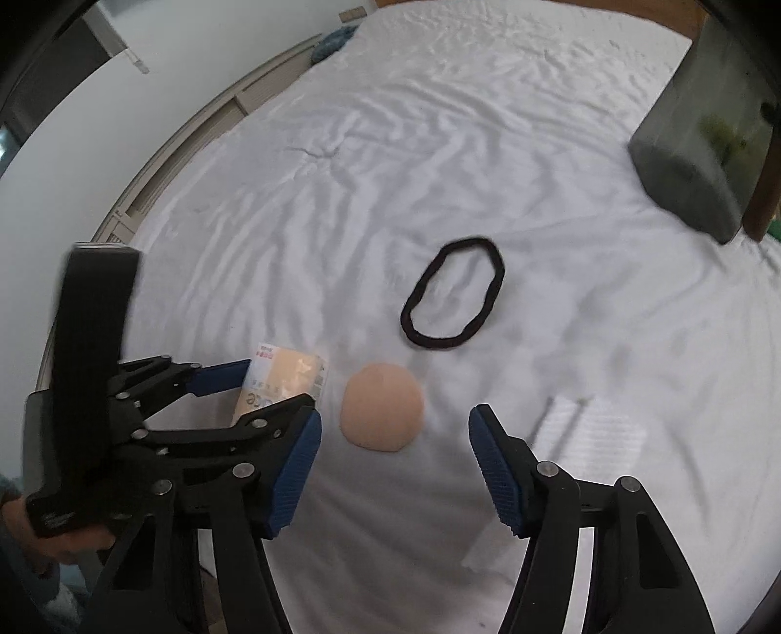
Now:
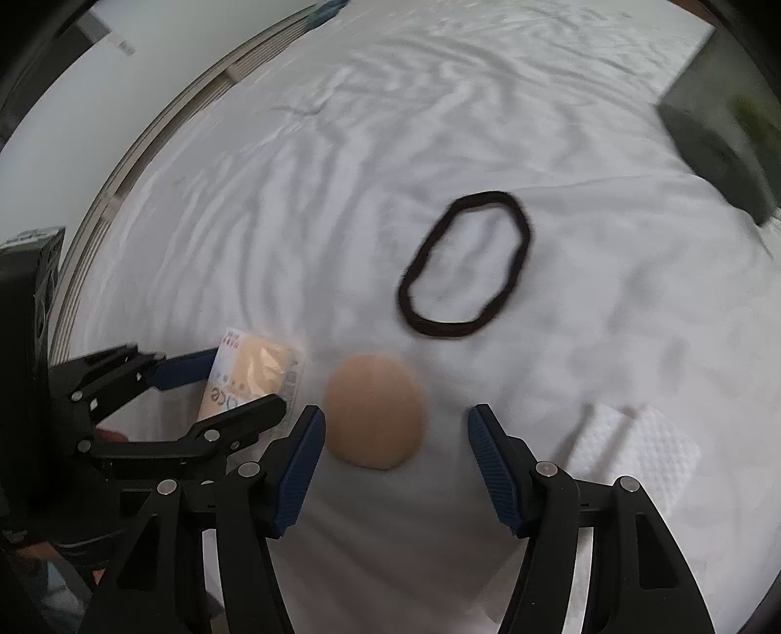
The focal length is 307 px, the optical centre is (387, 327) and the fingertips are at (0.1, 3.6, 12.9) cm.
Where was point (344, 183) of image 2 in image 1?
[356, 225]
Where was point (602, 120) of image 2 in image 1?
[573, 166]
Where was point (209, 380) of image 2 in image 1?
[243, 387]
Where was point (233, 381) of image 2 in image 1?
[267, 386]
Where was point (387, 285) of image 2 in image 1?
[393, 310]
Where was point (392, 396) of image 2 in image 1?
[397, 393]
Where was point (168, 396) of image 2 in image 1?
[203, 400]
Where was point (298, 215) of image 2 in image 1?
[319, 251]
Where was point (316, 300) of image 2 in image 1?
[335, 321]
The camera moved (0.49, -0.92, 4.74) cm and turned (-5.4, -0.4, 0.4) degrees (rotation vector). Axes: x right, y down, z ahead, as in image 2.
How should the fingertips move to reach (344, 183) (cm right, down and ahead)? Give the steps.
Match in image 1: (356, 225)
Lens distortion: too large to triangulate
Depth by eye ~ 19.9 cm
Right of the camera ~ -3.1 cm
Down from the camera ~ -10.3 cm
Offset = (right, down, depth) - fingertips = (-3.1, -10.3, 19.9) - (0.1, 3.6, 12.9) = (-3.2, -13.9, 7.0) cm
Between the fingers? no
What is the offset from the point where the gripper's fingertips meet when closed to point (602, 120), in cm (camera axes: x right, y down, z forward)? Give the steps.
Match in image 1: (573, 166)
Lens distortion: too large to triangulate
Depth by eye ~ 14.4 cm
Right of the camera ~ 16.0 cm
Down from the camera ~ -15.5 cm
Offset = (right, down, depth) - fingertips = (16.0, -15.5, 14.4) - (0.1, 3.6, 12.9) = (15.9, -19.1, 1.5) cm
Between the fingers? no
